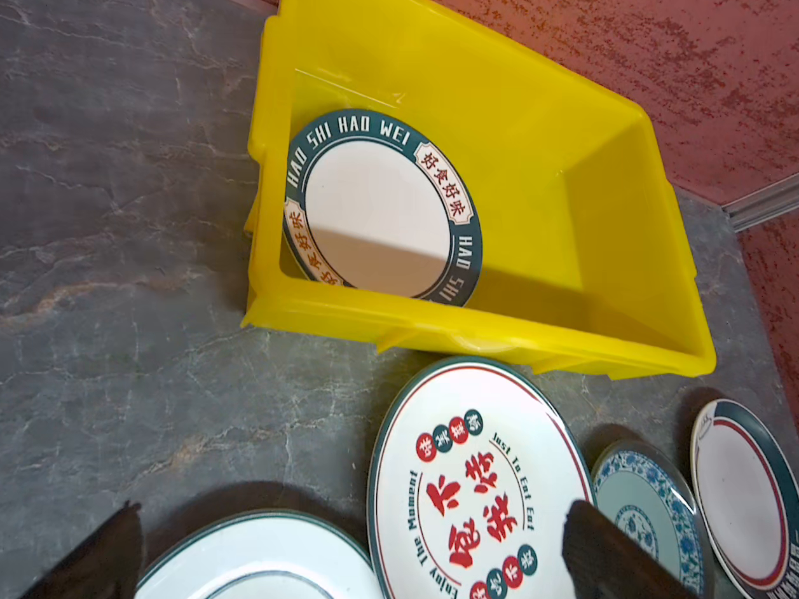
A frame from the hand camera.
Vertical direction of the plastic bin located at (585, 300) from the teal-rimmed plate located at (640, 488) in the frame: up
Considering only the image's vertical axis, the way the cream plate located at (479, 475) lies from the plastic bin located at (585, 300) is down.
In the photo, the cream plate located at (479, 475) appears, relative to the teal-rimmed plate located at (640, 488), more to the left.
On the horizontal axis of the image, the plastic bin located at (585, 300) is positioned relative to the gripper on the right.
